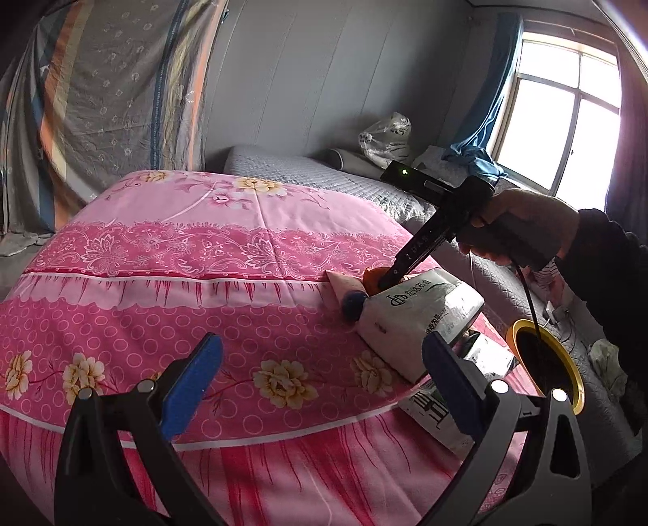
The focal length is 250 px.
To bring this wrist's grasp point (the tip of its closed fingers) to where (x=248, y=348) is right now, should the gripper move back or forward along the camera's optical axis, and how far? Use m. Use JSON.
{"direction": "forward", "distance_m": 0.071}

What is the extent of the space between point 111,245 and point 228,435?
0.934ft

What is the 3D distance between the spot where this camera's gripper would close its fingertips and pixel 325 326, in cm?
12.6

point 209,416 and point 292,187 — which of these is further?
point 292,187

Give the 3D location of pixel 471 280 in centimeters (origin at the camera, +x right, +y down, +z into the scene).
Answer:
(62.8, 7.5, 93.2)

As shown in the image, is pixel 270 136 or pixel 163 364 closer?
pixel 163 364

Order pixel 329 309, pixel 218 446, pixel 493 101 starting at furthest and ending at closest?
pixel 493 101
pixel 329 309
pixel 218 446

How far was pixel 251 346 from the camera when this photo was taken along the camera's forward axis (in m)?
0.203

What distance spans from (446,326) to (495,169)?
2.014 meters

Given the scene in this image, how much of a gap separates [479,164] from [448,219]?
1818 millimetres

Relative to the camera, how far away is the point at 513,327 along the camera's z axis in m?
0.385

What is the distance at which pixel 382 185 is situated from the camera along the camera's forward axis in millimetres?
1787

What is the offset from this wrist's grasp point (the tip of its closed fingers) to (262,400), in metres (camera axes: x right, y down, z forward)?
(-0.046, 0.068, 0.031)

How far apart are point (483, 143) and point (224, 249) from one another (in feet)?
7.400

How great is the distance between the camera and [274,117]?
1.655m

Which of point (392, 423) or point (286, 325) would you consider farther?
point (286, 325)

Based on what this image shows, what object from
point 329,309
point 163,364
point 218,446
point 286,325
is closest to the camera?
point 218,446

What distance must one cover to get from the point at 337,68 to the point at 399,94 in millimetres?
646

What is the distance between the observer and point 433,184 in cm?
22.8

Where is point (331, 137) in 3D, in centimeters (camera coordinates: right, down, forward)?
(6.4, -105.4, 191.2)

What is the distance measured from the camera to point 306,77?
152.8 centimetres

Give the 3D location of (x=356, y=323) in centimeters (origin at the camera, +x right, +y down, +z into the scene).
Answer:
(3.5, 6.5, 26.5)

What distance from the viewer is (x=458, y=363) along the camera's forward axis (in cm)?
8.1

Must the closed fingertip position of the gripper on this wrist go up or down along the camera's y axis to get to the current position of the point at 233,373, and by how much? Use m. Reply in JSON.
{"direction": "down", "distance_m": 0.053}

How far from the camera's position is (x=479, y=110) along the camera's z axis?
1461 millimetres

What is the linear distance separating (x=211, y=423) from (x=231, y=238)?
26.2cm

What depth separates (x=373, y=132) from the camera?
1.728 metres
